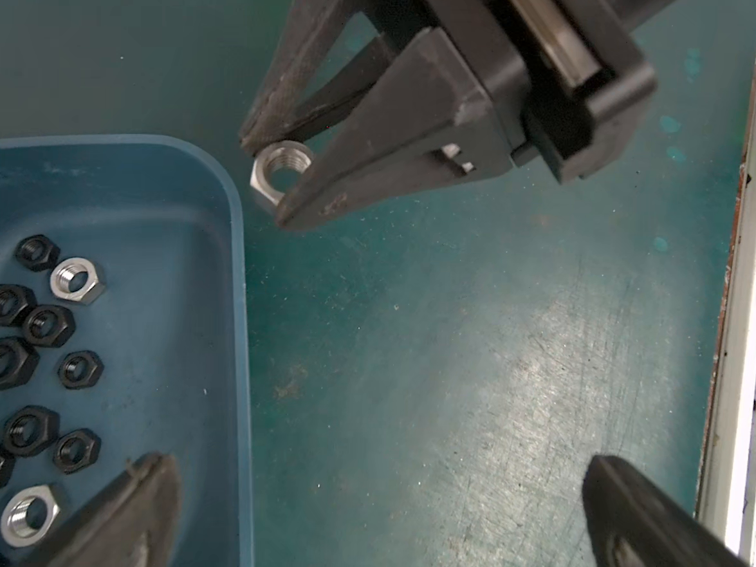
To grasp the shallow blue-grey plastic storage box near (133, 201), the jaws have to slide left.
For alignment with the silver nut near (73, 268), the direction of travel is left.
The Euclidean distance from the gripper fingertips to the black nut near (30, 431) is nine inches.
